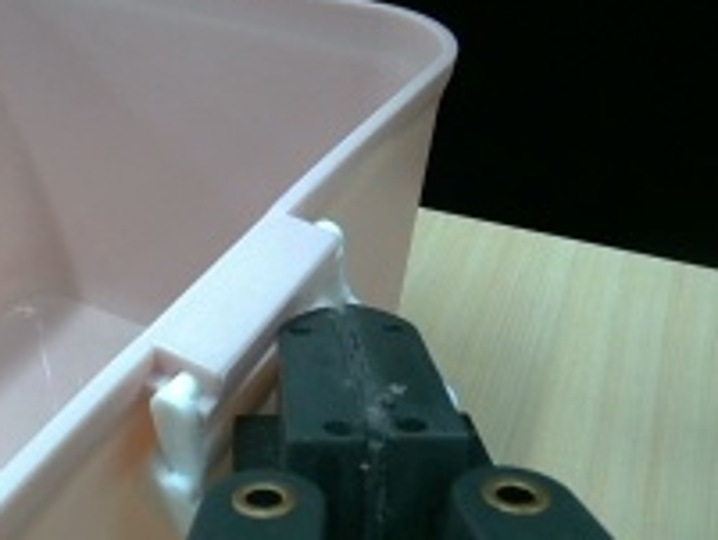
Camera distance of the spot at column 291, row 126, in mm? 218 millimeters
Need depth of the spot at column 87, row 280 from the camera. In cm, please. 27.6 centimeters
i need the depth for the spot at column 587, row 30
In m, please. 0.723 meters
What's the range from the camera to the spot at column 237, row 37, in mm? 212 millimeters
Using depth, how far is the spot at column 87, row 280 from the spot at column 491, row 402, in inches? 5.9 inches
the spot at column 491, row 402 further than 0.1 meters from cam Yes
